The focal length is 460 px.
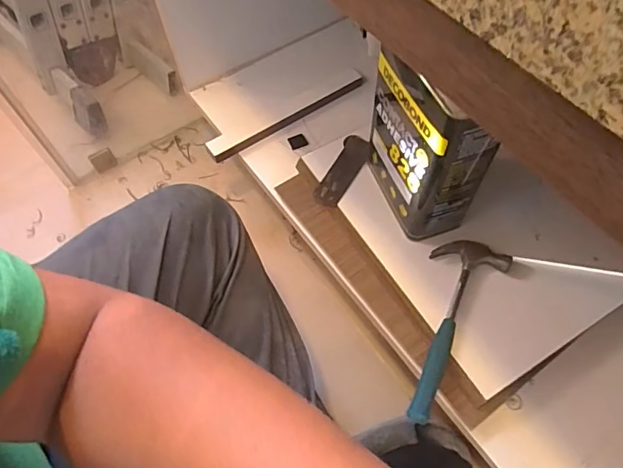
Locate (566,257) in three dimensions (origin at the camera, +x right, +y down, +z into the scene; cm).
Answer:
(35.6, 3.3, 64.5)

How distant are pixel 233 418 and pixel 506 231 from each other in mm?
565

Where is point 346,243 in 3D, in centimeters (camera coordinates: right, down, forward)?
(5.2, 1.4, 68.7)

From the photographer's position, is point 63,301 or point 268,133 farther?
point 268,133

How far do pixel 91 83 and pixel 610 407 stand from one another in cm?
119.5

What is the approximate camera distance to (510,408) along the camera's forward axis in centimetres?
58.6

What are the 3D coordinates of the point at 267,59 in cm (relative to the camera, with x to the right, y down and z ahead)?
(-8.9, -35.5, 93.9)

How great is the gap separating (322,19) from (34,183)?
75.4cm

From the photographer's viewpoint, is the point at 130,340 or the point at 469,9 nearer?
the point at 469,9

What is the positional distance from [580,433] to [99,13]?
120.2 centimetres

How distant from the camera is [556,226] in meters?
0.665

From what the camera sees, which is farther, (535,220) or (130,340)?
(535,220)

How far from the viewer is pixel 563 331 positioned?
59.0 centimetres

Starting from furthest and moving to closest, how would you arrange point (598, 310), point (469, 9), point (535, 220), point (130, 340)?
point (535, 220), point (598, 310), point (130, 340), point (469, 9)

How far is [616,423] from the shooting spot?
1.857 feet

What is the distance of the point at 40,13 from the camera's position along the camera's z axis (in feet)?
3.142

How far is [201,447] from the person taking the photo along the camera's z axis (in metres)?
0.202

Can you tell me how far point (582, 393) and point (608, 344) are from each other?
0.086 metres

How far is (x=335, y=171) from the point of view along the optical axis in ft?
2.395

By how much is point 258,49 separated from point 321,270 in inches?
20.25

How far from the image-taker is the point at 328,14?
95.3 centimetres

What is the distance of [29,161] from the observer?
1.094m

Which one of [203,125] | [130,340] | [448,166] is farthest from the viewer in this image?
[203,125]
